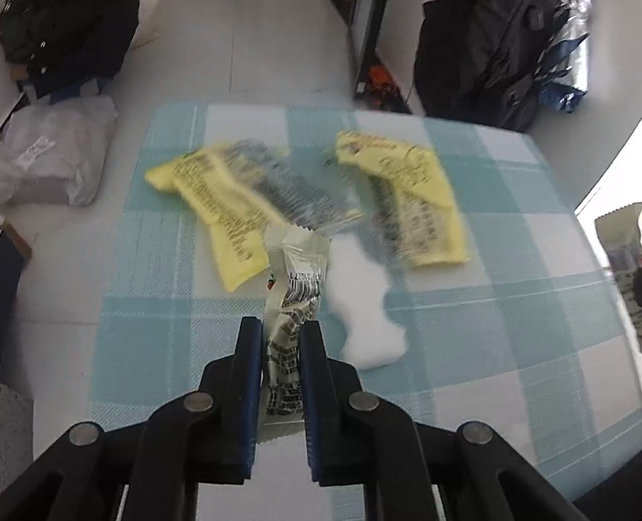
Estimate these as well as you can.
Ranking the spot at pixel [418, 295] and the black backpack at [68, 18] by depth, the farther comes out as the black backpack at [68, 18].
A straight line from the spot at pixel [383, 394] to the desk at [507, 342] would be 10.7 centimetres long.
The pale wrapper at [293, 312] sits 12.2 centimetres from the camera.
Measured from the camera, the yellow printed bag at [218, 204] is 23.7 centimetres away.
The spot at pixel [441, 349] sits 23.7 centimetres from the camera.
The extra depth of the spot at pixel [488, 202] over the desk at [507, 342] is 7.3 centimetres.
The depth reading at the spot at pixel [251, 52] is 123.2 centimetres.
